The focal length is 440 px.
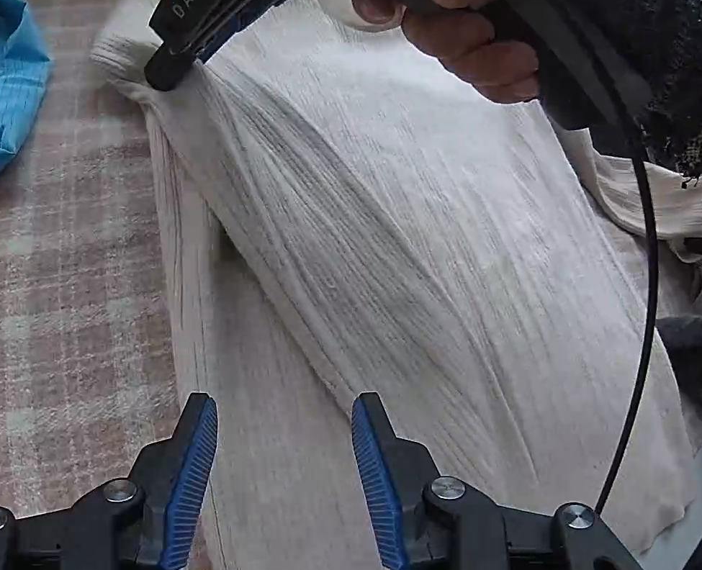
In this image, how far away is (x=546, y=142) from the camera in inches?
14.61

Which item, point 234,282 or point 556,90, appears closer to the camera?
point 556,90

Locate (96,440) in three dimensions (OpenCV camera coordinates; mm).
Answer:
(-101, 64, 150)

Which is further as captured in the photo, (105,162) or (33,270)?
(105,162)

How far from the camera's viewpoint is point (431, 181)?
0.29 meters

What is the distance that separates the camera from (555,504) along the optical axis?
0.21 metres

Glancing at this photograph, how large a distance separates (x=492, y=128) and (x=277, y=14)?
20.5 centimetres

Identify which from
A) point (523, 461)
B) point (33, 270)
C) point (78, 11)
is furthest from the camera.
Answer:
point (78, 11)

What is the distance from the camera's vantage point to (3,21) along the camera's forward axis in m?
0.20

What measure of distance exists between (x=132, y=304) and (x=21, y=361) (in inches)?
2.33

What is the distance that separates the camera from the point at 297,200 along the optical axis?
0.762 feet

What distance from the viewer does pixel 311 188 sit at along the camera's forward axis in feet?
0.79

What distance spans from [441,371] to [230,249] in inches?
4.81

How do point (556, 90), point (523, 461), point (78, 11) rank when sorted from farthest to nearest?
point (78, 11), point (523, 461), point (556, 90)

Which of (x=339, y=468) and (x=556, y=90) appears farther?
(x=339, y=468)

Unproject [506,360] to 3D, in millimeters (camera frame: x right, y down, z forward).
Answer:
(89, 42, 240)

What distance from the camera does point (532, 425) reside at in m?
0.23

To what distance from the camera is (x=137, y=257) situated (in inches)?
7.80

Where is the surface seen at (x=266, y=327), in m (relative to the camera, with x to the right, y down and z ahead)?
(-0.039, 0.020, 0.204)

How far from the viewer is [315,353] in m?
0.20

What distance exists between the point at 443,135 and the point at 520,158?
0.256ft

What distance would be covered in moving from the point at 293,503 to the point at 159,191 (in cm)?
17.1

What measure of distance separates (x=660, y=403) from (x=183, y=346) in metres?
0.34
